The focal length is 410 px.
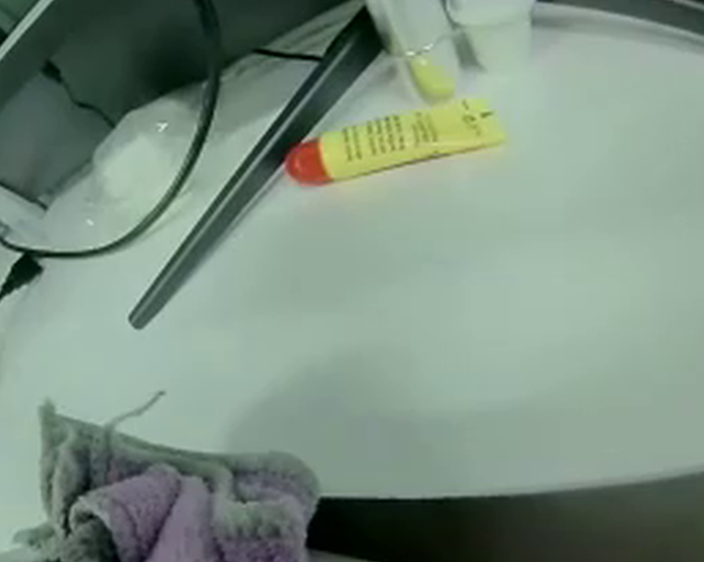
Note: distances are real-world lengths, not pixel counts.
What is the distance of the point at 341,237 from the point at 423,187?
0.113ft

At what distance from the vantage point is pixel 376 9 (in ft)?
0.49

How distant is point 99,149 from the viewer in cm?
21.4

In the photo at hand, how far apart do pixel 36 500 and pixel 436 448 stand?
0.18 metres

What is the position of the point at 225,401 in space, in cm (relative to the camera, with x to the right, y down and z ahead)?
(-4.2, 4.3, 13.8)

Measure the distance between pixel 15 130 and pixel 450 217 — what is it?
0.32 metres

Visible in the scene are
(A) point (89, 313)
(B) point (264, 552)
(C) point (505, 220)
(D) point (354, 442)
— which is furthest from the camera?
(A) point (89, 313)

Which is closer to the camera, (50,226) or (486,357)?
(486,357)

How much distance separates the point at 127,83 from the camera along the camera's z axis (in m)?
0.20

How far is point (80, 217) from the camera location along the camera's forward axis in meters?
0.27

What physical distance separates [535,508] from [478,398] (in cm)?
3.1

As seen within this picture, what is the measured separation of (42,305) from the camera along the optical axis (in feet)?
0.75

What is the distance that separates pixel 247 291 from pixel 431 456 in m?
0.09

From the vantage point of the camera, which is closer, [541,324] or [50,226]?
[541,324]

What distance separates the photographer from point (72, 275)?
23.2 centimetres

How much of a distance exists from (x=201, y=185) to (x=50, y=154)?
0.18 meters

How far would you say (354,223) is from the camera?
16.2cm

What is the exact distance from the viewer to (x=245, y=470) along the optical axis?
3.91 inches

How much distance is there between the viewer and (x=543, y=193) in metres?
0.14

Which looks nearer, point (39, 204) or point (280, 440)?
point (280, 440)

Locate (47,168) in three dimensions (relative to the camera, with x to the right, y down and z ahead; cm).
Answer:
(-25.3, -11.0, 29.2)

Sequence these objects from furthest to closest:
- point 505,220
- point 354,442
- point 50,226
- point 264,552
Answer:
point 50,226 → point 505,220 → point 354,442 → point 264,552

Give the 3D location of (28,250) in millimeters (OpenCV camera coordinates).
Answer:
(-237, -31, 248)
